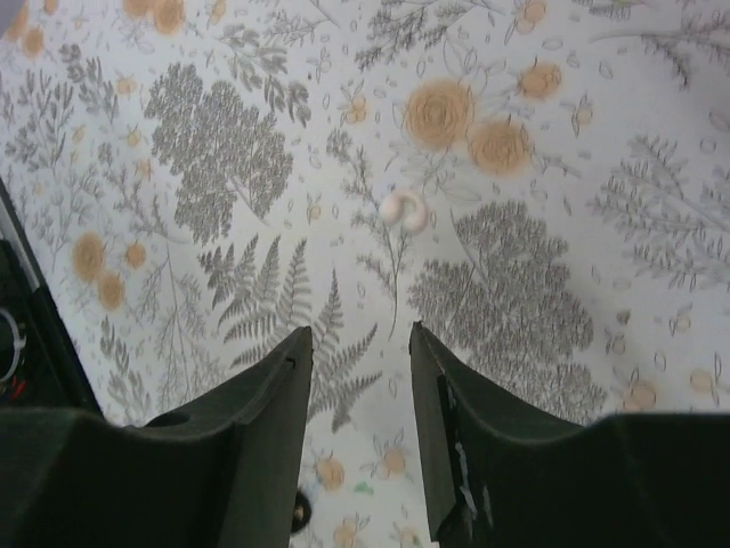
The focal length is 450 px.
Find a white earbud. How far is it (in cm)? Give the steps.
Position in the image: (394, 204)
Opposite edges: (384, 202), (427, 217)
Apparent size = sqrt((427 - 384)**2 + (217 - 202)**2) = 46 px
Physical size ~ 2.6 cm
Depth = focal length * physical size / apparent size = 450 * 2.6 / 46 = 25.4 cm
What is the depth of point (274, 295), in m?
0.293
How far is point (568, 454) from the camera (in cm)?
4.1
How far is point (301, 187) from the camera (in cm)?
28.9
